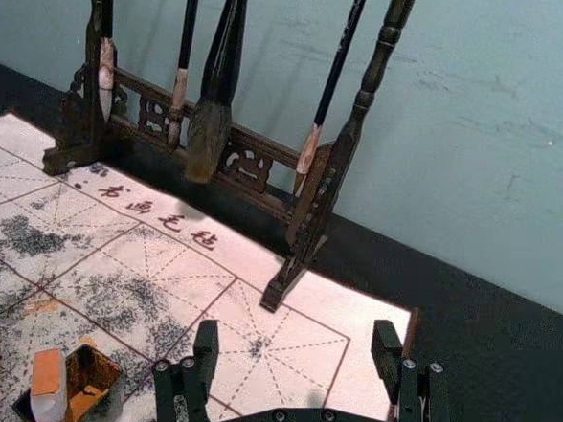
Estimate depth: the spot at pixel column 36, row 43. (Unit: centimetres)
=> 51.2 cm
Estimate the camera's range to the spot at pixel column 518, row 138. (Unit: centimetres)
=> 34.1 cm
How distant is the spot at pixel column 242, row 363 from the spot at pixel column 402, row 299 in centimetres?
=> 16.5 cm
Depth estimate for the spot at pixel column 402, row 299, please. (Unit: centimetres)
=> 33.9 cm
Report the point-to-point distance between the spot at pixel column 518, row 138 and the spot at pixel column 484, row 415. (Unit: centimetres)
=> 23.6 cm
